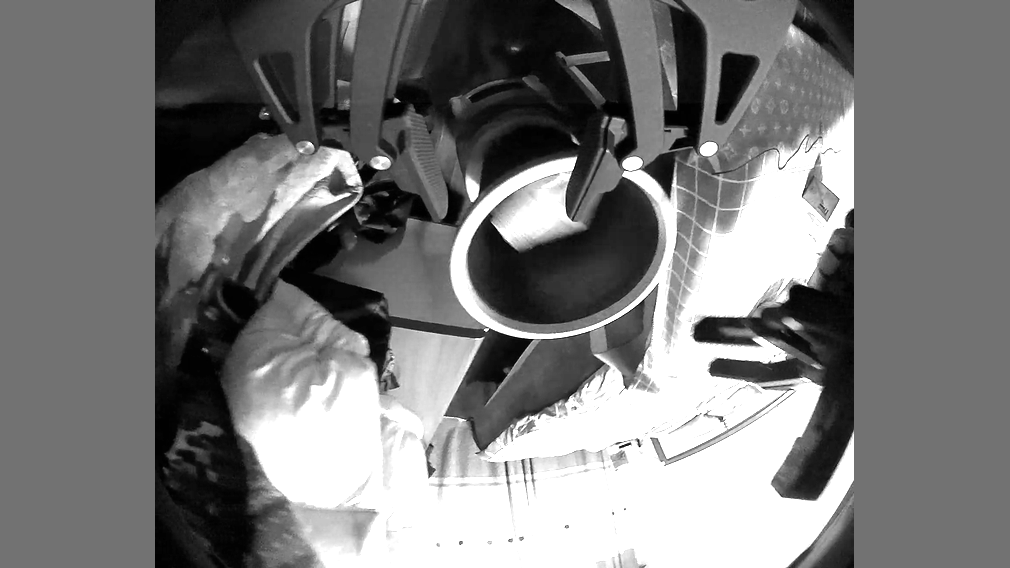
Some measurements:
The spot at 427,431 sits 41.5 in from the camera.
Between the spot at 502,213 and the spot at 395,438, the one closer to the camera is the spot at 395,438.
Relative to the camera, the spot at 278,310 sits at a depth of 4.5 in.
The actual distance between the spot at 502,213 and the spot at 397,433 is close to 10.2 in.
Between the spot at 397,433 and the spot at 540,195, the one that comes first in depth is the spot at 397,433.
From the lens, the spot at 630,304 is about 12.1 in away.
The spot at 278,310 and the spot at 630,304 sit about 13.6 in from each other.
